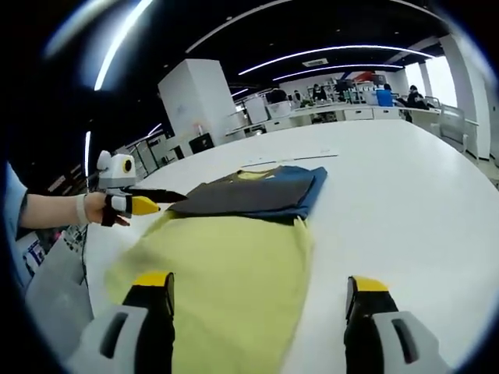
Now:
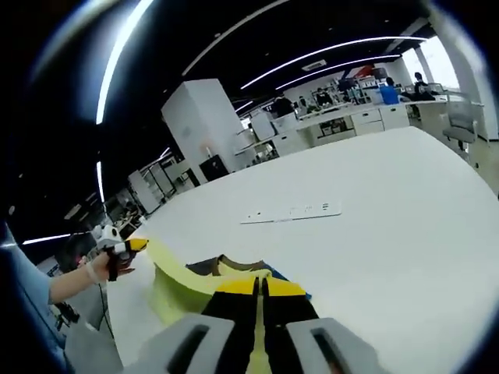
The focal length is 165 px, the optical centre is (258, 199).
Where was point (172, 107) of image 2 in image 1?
[170, 83]
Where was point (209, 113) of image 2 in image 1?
[206, 92]
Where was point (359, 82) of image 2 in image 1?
[356, 85]
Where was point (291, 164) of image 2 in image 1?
[286, 134]
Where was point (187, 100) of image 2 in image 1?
[186, 77]
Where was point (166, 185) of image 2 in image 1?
[150, 163]
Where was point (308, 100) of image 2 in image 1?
[303, 95]
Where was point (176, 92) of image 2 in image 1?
[176, 68]
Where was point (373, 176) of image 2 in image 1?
[364, 139]
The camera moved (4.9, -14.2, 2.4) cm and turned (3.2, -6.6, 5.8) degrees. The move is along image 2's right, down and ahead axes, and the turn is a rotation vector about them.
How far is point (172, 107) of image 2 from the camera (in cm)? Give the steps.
In image 1: (170, 83)
Lens distortion: too large to triangulate
Depth by eye ~ 250.3 cm
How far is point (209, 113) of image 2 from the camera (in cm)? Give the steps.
In image 1: (206, 92)
Lens distortion: too large to triangulate
Depth by eye ~ 252.7 cm
